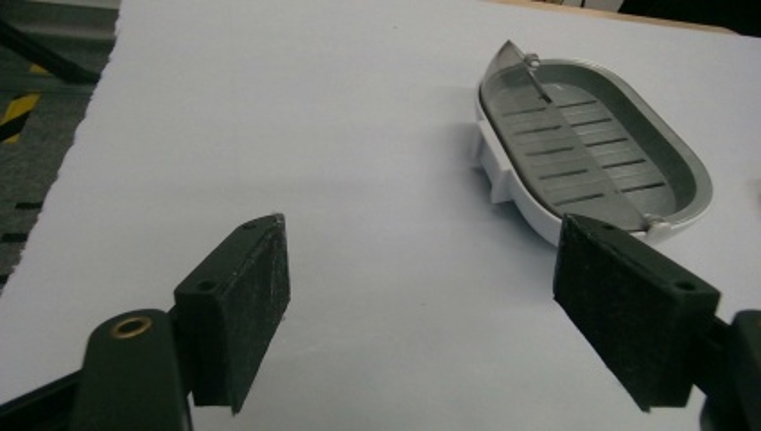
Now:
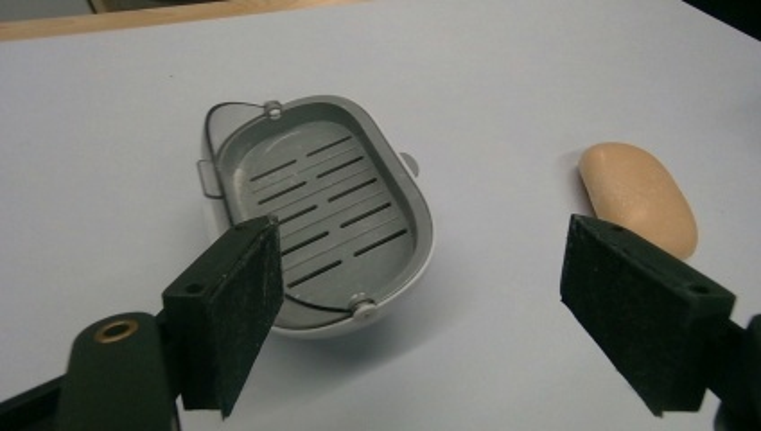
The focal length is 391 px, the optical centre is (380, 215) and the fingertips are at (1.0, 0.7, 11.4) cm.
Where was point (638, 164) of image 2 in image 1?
out of view
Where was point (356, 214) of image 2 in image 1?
[612, 161]
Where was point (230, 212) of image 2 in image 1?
[500, 136]
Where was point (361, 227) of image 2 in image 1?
[619, 172]
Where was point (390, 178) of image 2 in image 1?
[652, 137]
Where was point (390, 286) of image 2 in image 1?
[676, 216]
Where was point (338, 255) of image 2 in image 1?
[600, 189]
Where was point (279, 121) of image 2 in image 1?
[534, 73]
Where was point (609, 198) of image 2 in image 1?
out of view
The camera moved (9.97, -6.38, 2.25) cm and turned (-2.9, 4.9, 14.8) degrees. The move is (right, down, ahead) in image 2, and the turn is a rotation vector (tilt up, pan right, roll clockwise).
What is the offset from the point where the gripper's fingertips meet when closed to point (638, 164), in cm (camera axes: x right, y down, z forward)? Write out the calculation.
In image 1: out of view, so can't triangulate
Estimated depth ≈ 24.6 cm
Right of the camera ≈ 16.4 cm
Down from the camera ≈ -3.3 cm
Offset = (right, down, depth) - fingertips = (16.4, -3.3, 24.6) - (1.0, 0.7, 11.4) = (15.4, -4.0, 13.2) cm
If I closed now, would that point be between the fingertips? no
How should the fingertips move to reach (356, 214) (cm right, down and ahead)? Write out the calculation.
In image 1: (612, 161)
Lens distortion: small
With the camera's turn undone = (612, 161) rotated by (2.9, -4.9, -14.8) degrees = (549, 92)
Disparity in x = 549 - 356 = 193 px
Pixels from centre = 549 - 380 = 169 px
Depth = (focal length × move right - pixels from centre × move ahead) / disparity = (391 × 9.97 - 169 × 2.25) / 193 = (3898.27 - 380.25) / 193 = 3518.02 / 193 = 18.2 cm
Right of the camera = (x - centre x) × depth / focal length = (356 - 380) × 18.2 / 391 = -1.1 cm
Down from the camera = (y - centre y) × depth / focal length = (214 - 215) × 18.2 / 391 = 0.0 cm
Offset = (right, down, depth) - fingertips = (-1.1, 0.0, 18.2) - (1.0, 0.7, 11.4) = (-2.1, -0.7, 6.8) cm
If I closed now, would that point be between the fingertips? no
